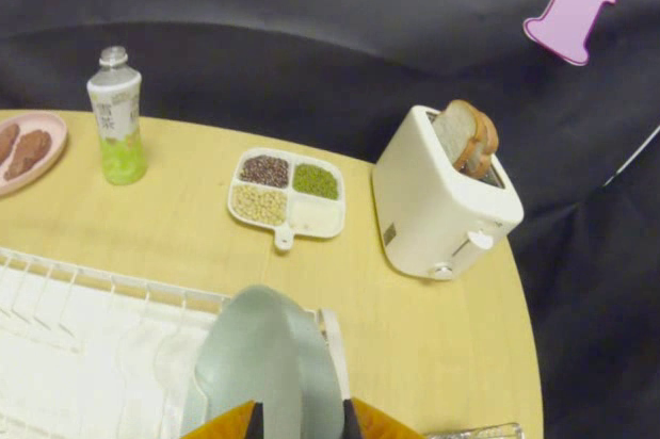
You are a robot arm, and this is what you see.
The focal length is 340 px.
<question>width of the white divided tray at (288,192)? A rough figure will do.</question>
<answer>17 cm</answer>
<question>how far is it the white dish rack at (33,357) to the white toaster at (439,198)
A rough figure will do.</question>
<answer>49 cm</answer>
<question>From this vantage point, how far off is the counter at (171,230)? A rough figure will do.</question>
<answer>41 cm</answer>
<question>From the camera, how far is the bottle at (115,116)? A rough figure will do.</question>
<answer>32 cm</answer>
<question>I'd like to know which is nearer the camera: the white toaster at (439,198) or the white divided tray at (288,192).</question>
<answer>The white toaster</answer>
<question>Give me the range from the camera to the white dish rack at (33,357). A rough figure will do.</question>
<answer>26 cm</answer>
